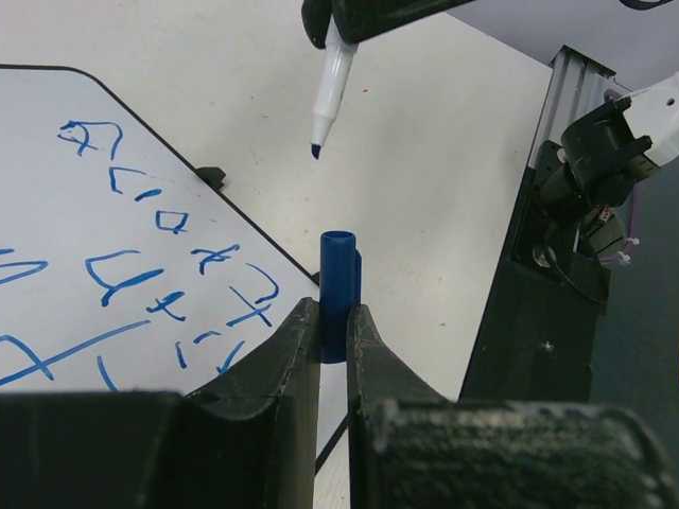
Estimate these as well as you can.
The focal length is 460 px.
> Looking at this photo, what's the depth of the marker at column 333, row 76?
approx. 13.7 centimeters
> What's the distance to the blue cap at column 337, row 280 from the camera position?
approx. 13.7 centimeters
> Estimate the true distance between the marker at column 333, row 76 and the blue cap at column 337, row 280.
approx. 6.1 centimeters
